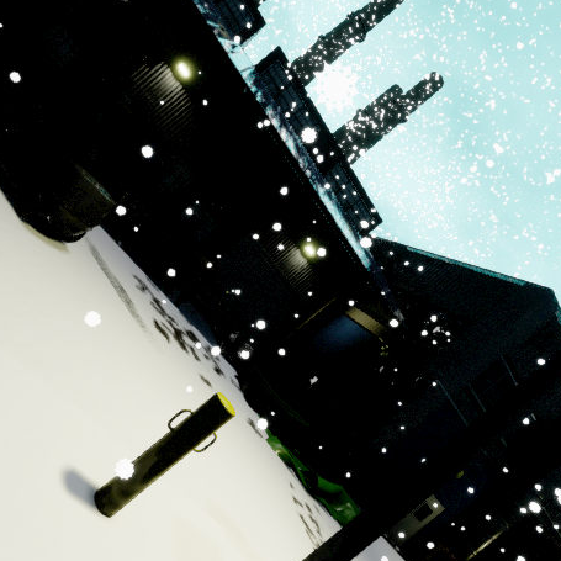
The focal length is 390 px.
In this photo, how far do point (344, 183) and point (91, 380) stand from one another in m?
20.4

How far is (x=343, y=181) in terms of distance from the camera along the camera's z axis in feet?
74.3

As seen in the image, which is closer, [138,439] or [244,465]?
[138,439]

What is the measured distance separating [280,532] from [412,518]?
12.9 metres

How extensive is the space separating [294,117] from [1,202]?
1760 centimetres

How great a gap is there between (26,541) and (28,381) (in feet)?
4.25

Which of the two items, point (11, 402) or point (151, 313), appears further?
point (151, 313)

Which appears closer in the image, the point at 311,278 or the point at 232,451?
the point at 232,451

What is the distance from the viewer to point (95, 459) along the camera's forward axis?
2.99m

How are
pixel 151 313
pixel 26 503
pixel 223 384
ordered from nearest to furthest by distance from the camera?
pixel 26 503 < pixel 151 313 < pixel 223 384

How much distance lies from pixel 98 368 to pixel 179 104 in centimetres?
1428

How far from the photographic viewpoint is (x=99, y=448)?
3138 millimetres

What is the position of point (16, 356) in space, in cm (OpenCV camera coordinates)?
(-235, 68, 326)

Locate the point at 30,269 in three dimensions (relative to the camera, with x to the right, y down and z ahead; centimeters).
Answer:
(-321, -14, 473)

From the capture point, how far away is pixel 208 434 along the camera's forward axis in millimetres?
2759

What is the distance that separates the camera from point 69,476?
103 inches

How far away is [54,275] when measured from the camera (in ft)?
17.4

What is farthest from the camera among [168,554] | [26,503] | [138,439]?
[138,439]

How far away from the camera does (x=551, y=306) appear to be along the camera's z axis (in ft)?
49.0

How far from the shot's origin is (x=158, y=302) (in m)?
10.1

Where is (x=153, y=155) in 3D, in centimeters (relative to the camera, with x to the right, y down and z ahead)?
(-366, -354, 1100)

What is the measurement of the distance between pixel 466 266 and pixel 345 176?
8156 mm

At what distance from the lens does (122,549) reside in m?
2.57
